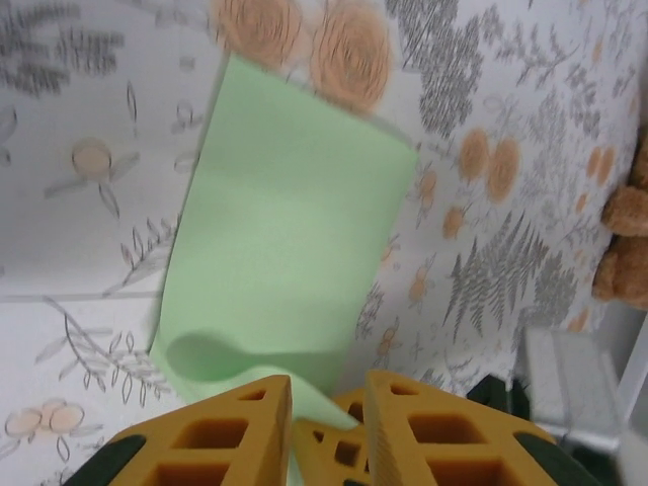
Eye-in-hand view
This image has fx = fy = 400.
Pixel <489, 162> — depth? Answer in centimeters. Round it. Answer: 24 centimeters
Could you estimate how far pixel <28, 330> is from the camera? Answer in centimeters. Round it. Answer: 11 centimeters
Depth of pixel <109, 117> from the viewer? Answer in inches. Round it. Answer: 4 inches
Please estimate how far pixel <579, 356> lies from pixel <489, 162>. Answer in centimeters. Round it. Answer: 14 centimeters
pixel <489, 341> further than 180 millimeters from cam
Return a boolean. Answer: True
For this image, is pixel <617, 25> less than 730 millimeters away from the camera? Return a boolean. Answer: True
